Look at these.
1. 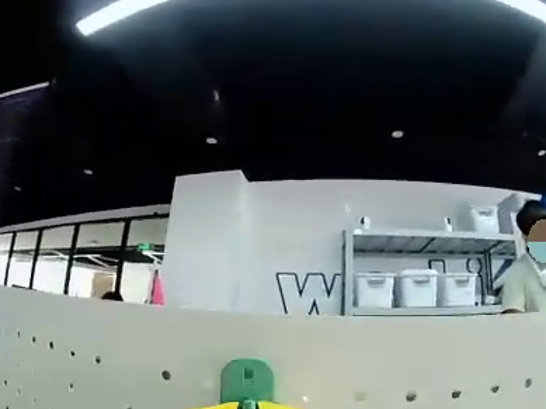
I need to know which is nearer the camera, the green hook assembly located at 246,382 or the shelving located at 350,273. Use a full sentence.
Between the shelving located at 350,273 and the green hook assembly located at 246,382, the nearer to the camera turns out to be the green hook assembly.
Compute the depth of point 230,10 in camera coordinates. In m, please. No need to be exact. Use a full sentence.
Point 230,10 is at a depth of 1.6 m.
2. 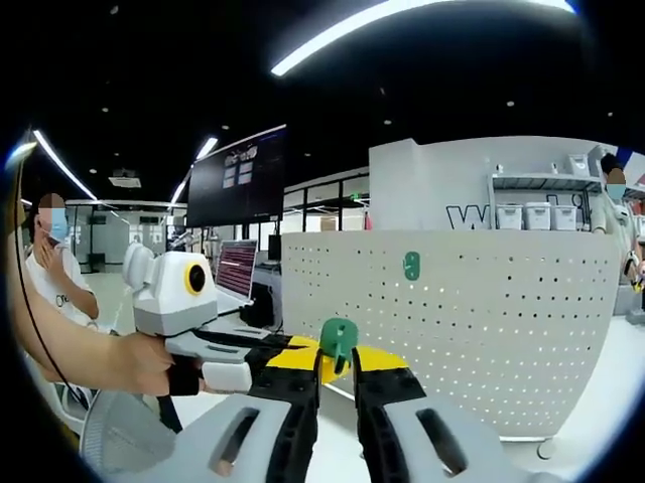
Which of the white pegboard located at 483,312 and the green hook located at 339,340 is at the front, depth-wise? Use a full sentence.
Comparing the white pegboard located at 483,312 and the green hook located at 339,340, the smaller distance from the camera belongs to the green hook.
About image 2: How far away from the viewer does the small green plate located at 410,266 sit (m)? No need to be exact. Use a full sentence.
The estimated depth of the small green plate located at 410,266 from the camera is 0.3 m.
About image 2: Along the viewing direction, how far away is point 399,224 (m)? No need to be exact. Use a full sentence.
The camera depth at point 399,224 is 2.8 m.
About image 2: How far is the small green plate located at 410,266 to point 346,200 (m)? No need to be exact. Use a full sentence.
Point 346,200 lies at a distance from the small green plate located at 410,266 of about 4.0 m.
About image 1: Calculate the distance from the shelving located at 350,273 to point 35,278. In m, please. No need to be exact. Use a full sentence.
The shelving located at 350,273 and point 35,278 sit about 4.9 m from each other.
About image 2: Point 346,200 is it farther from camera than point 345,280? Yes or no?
Yes.
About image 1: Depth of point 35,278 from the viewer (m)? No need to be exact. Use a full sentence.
From where the picture was taken, point 35,278 is about 3.7 m away.
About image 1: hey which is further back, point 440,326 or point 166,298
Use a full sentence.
Depth comparison of point 440,326 and point 166,298: the farther is point 166,298.
